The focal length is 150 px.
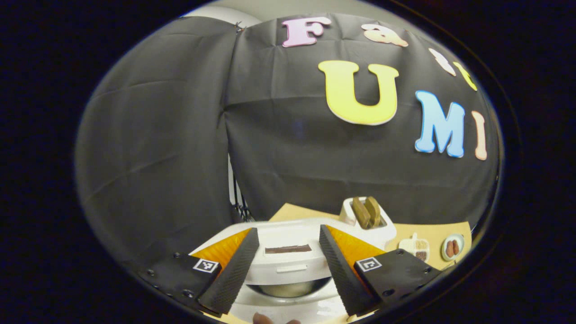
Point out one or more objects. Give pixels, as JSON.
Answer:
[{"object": "rice cooker", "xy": [288, 270]}]

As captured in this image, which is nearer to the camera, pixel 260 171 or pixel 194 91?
pixel 194 91

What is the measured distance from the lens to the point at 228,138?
809mm

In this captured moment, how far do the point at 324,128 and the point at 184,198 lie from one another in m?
0.788

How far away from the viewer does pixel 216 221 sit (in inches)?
30.06

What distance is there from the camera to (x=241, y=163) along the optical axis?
860mm

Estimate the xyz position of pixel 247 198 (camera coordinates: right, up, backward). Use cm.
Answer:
(-29.4, -27.5, -96.5)

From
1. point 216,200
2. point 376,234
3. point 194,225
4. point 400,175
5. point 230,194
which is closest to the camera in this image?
point 376,234

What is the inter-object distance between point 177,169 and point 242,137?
0.416 metres

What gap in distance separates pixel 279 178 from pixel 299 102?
0.459 meters

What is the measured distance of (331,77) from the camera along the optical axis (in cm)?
49.5

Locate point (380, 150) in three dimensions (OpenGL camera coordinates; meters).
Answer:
(0.394, 0.071, -0.529)

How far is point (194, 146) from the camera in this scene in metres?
0.614

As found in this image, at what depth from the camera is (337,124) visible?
56.6 centimetres

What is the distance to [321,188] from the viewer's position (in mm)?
704

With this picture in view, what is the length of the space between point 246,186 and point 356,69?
97.8 centimetres

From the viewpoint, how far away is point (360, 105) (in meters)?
0.492

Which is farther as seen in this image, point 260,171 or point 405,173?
point 260,171
